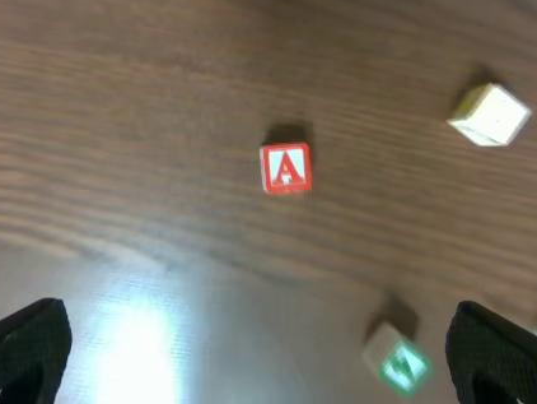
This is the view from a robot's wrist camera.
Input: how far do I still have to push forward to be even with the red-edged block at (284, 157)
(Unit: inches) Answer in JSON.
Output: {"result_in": 6.8}
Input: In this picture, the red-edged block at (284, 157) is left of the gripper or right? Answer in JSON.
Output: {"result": "right"}
